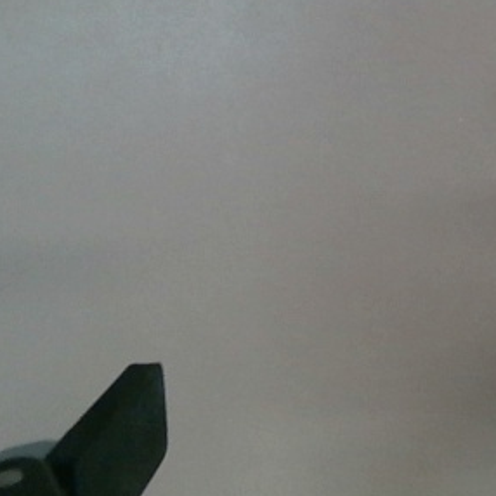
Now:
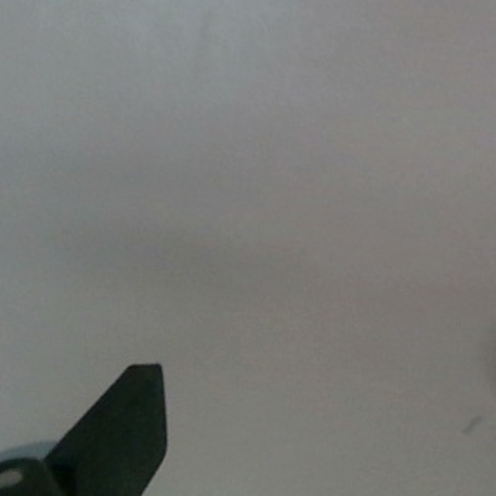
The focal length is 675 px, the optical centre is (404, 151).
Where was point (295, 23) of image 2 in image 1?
[489, 108]
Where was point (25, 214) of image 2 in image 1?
[268, 357]
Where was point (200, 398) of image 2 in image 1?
[486, 468]
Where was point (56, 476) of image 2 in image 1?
on the gripper
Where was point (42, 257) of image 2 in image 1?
[298, 391]
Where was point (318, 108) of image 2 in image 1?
out of view
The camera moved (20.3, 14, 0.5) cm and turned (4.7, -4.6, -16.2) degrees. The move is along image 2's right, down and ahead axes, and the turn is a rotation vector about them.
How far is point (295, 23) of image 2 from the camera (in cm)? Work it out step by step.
Match in image 1: (489, 108)
Lens distortion: small
Without the rotation = (489, 108) rotated by (-4.7, 4.6, 16.2) degrees = (545, 196)
Shift in x = 545 - 295 = 250 px
Pixels from centre = 545 - 404 = 141 px
Depth = (focal length × move right - pixels from centre × move ahead) / shift = (675 × 20.3 - 141 × 0.5) / 250 = (13702.5 - 70.5) / 250 = 13632 / 250 = 54.5 cm
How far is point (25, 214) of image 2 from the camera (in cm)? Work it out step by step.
Match in image 1: (268, 357)
Lens distortion: small
Without the rotation = (268, 357) rotated by (-4.7, 4.6, 16.2) degrees = (260, 375)
Shift in x = 260 - 25 = 235 px
Pixels from centre = 260 - 404 = -144 px
Depth = (focal length × move right - pixels from centre × move ahead) / shift = (675 × 20.3 - (-144) × 0.5) / 235 = (13702.5 - (-72)) / 235 = 13774.5 / 235 = 58.6 cm
